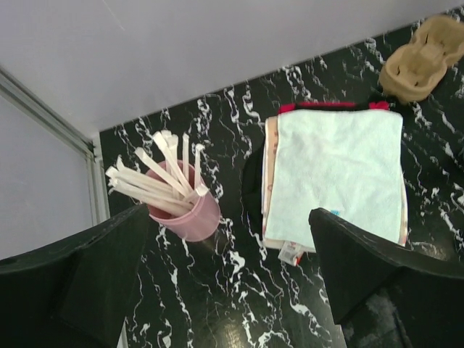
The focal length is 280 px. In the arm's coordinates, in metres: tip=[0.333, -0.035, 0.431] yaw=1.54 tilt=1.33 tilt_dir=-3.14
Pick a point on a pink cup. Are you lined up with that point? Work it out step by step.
Pink cup: pixel (197, 225)
Going straight down, the gripper lands at: (262, 286)
Gap right in the picture: about -0.103 m
Gap up in the picture: about 0.091 m
Picture right, in the arm's axes = (cos(yaw), sin(yaw)) = (cos(1.54), sin(1.54)) = (0.031, 1.000)
Picture up, in the arm's axes = (-sin(yaw), cos(yaw)) = (-1.000, 0.031)
Move = gap right * picture right + gap up * picture up = -0.103 * (0.031, 1.000) + 0.091 * (-1.000, 0.031) = (-0.094, -0.100) m
New position = tip + move = (0.333, -0.035) + (-0.094, -0.100) = (0.239, -0.135) m
Distance to move = sqrt((-0.094)^2 + (-0.100)^2) = 0.137 m
Lined up (within 0.02 m)? 0.137 >= 0.02, so no
